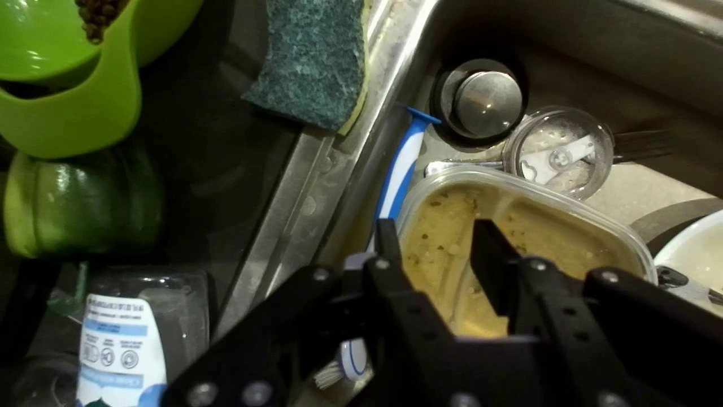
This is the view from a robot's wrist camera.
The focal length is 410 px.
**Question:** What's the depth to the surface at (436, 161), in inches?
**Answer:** It's 15.3 in away.

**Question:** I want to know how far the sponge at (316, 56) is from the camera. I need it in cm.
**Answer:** Looks like 24.7 cm.

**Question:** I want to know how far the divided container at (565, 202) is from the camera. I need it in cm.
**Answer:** The depth is 33.7 cm.

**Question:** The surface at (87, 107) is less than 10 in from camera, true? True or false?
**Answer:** true

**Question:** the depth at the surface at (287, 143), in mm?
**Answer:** I'd say 274 mm.

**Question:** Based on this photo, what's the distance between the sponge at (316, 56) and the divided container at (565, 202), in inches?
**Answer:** It's about 9.0 in.

